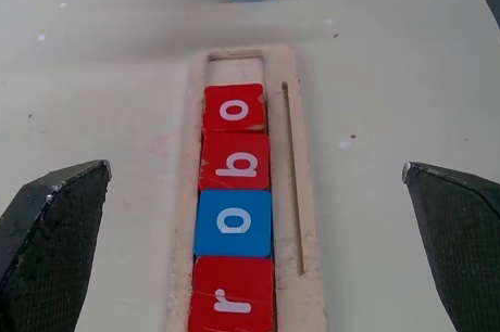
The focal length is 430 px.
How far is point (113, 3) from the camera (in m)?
0.286
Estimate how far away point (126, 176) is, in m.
0.199
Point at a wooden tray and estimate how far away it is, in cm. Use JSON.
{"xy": [294, 316], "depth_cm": 15.2}
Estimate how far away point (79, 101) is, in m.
0.232
